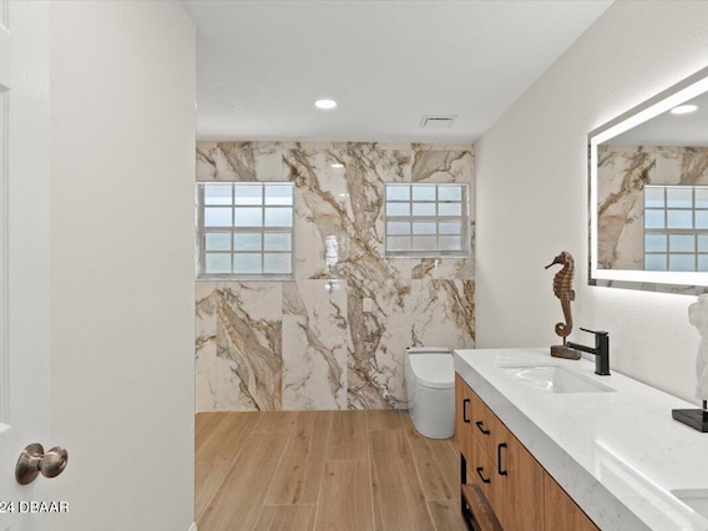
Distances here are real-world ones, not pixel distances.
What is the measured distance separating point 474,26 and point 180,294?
6.24ft

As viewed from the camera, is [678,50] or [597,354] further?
[597,354]

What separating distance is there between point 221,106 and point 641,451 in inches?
130

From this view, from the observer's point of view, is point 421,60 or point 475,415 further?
point 421,60

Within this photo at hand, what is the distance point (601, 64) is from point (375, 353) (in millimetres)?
3052

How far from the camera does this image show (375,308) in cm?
440

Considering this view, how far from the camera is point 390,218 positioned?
14.7 feet

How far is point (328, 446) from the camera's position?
136 inches

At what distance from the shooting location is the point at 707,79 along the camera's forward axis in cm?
145

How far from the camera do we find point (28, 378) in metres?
0.92

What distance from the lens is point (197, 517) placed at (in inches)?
98.7

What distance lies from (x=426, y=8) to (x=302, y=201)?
8.31ft

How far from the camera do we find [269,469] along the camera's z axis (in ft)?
10.2

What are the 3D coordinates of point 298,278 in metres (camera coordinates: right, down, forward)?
(-0.53, 0.13, 4.38)

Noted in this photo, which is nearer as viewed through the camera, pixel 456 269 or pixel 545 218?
pixel 545 218

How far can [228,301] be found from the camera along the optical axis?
4367mm

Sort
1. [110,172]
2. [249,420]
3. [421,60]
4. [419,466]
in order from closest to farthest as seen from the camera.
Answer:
1. [110,172]
2. [421,60]
3. [419,466]
4. [249,420]

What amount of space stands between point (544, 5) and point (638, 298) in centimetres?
136

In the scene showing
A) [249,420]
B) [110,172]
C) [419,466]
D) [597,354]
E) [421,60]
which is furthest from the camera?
[249,420]

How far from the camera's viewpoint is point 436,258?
444 centimetres

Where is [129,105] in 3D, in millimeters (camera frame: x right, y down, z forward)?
(-777, -554, 1596)

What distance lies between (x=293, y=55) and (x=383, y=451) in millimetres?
2718

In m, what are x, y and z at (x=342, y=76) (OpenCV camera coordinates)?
(-0.07, -1.18, 2.84)
